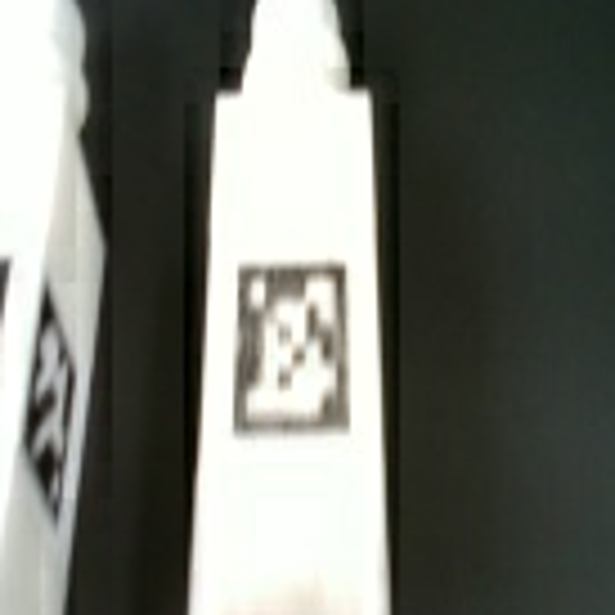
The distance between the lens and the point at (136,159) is 17.5cm.
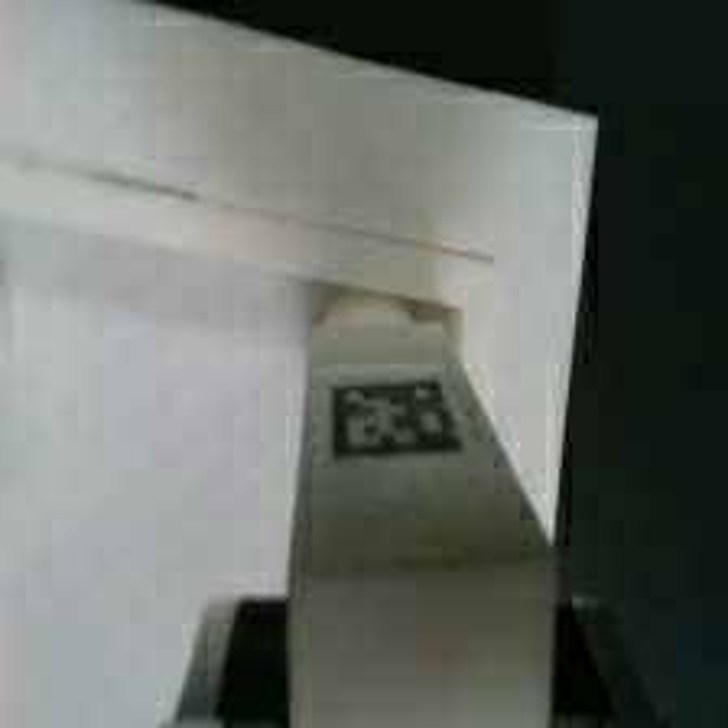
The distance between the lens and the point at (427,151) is 11.3cm.
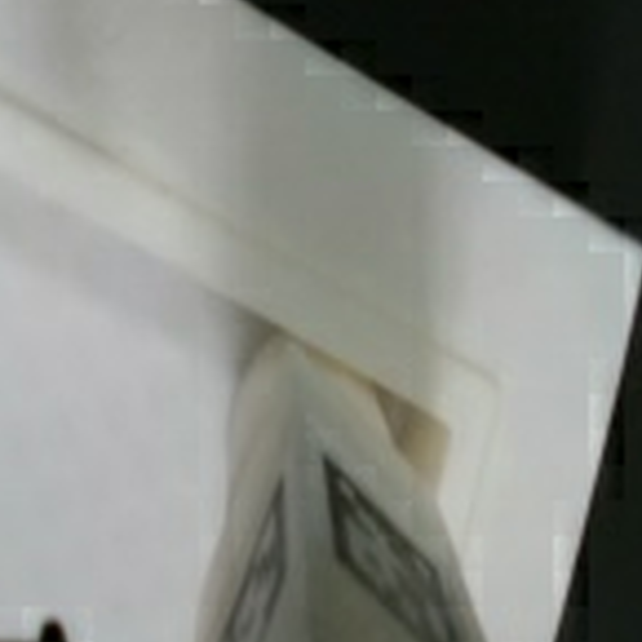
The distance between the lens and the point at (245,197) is 11.4cm.
